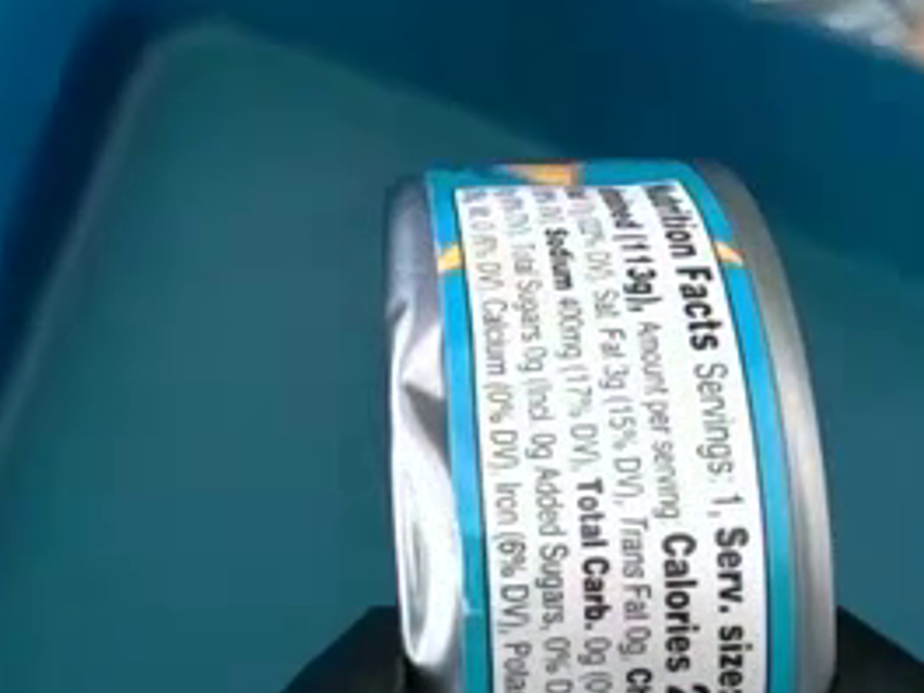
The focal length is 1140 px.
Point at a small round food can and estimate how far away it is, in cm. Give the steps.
Location: (603, 414)
Endpoints: (401, 561), (827, 534)
Size in the image = √((827 − 401)² + (561 − 534)²) = 427 px
Real size ≈ 3.3 cm
Depth = focal length × real size ÷ size in the image = 1140 × 3.3 ÷ 427 = 8.8 cm
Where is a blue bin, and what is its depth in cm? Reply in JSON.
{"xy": [12, 533], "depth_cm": 21.4}
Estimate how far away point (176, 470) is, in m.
0.210
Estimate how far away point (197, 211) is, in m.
0.211
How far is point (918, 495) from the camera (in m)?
0.202
